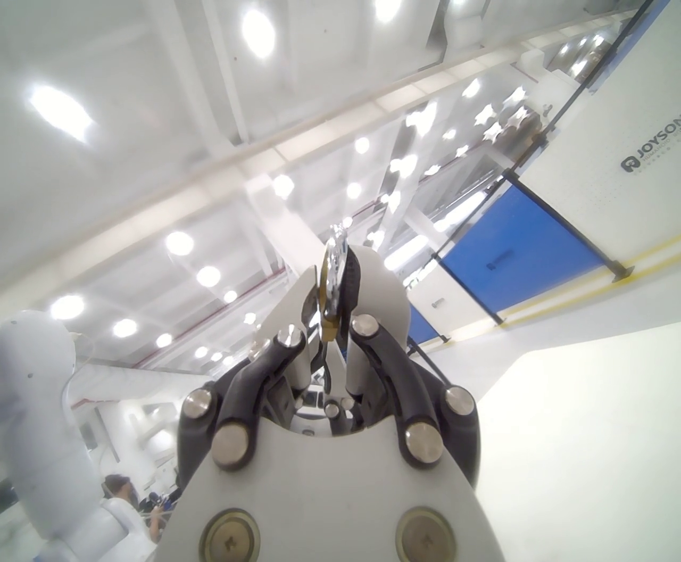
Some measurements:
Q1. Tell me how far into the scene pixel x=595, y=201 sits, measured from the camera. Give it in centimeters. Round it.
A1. It's roughly 168 cm from the lens.

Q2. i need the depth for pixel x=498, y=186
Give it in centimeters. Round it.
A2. I'd estimate 222 cm.

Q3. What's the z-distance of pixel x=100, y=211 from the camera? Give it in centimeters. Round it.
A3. Approximately 242 cm.

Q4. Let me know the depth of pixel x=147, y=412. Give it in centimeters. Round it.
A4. 465 cm.

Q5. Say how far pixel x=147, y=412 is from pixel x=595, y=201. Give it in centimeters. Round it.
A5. It comes to 697 cm.

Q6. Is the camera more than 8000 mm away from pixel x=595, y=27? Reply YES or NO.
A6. NO.

